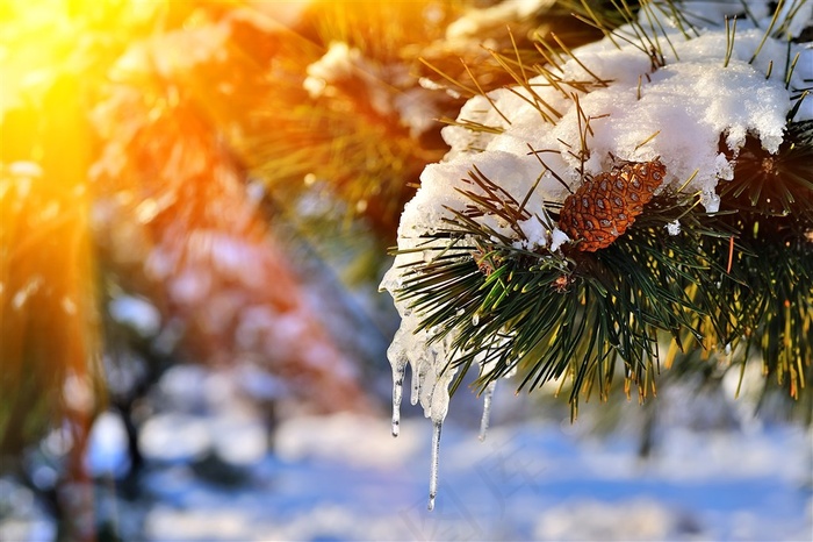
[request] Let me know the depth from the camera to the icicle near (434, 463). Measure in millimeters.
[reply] about 543 mm
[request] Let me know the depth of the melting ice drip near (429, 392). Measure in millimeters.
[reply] about 504 mm
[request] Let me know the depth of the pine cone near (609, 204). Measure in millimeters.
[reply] about 451 mm
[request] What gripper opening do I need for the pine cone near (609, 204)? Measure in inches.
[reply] about 1.1 in
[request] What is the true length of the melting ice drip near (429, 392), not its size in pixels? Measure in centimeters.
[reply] about 8.9 cm
